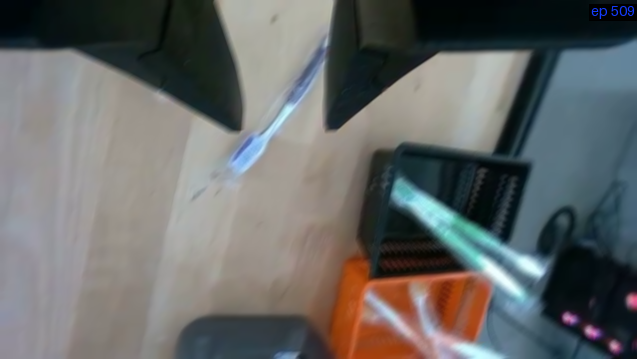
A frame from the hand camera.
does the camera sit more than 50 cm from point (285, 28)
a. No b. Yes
a. No
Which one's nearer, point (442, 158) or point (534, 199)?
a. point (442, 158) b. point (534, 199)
a. point (442, 158)
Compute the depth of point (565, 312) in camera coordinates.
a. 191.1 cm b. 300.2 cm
a. 191.1 cm
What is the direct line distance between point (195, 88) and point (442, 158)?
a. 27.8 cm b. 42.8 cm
a. 27.8 cm
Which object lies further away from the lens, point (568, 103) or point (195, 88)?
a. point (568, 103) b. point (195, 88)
a. point (568, 103)
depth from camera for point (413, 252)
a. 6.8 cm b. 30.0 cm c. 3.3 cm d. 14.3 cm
b. 30.0 cm
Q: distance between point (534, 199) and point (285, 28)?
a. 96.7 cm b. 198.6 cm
b. 198.6 cm
